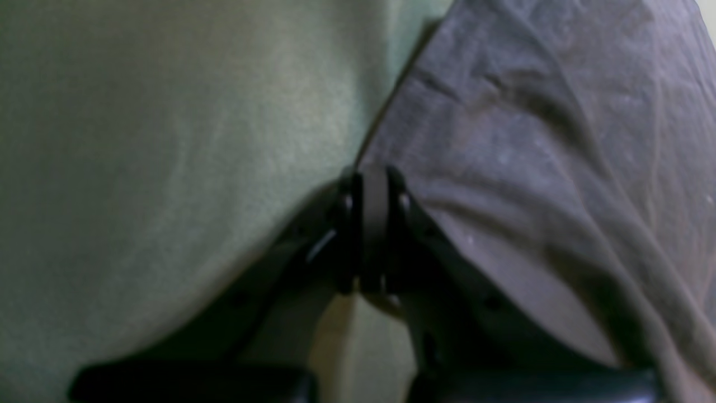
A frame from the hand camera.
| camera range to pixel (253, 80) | 108 millimetres. |
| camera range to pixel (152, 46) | 97 millimetres. |
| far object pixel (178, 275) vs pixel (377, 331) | Pixel (377, 331). |
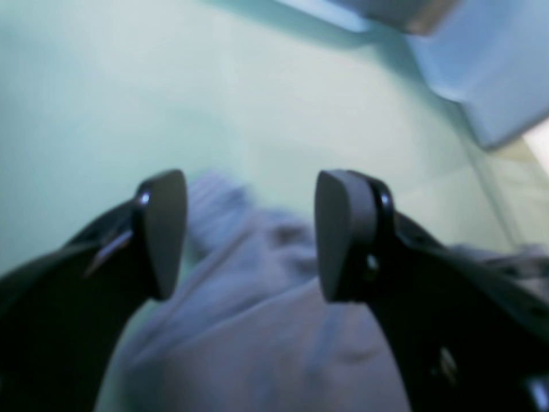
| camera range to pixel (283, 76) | 367 millimetres. |
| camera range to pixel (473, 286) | 63 millimetres. |
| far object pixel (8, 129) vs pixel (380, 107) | Pixel (380, 107). |
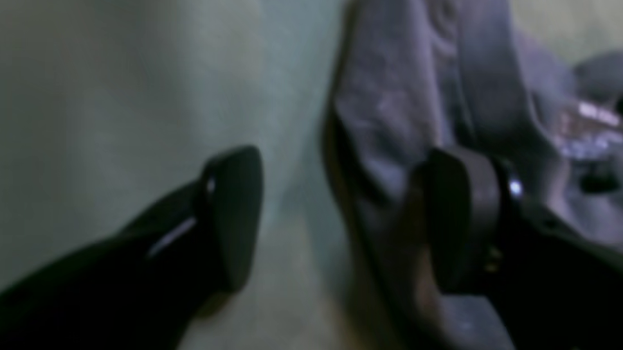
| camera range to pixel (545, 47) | 152 millimetres. |
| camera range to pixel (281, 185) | 125 millimetres. |
